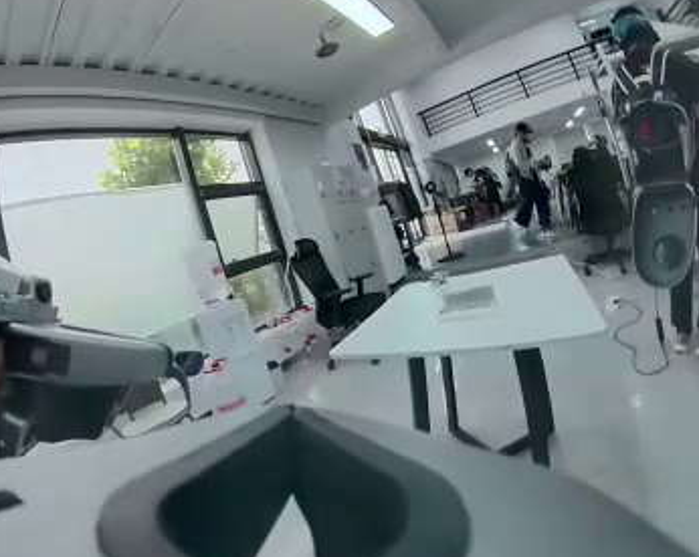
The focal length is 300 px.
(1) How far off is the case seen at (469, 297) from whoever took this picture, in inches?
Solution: It's roughly 35.5 in from the lens.
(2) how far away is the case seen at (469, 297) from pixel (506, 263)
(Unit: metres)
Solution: approx 2.780 m
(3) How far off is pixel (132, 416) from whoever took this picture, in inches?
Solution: 60.1 in from the camera.
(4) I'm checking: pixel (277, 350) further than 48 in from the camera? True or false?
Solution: true
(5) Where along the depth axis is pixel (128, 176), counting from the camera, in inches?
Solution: 83.6 in, roughly.
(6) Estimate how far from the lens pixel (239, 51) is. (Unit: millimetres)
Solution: The camera is 2095 mm from pixel (239, 51).
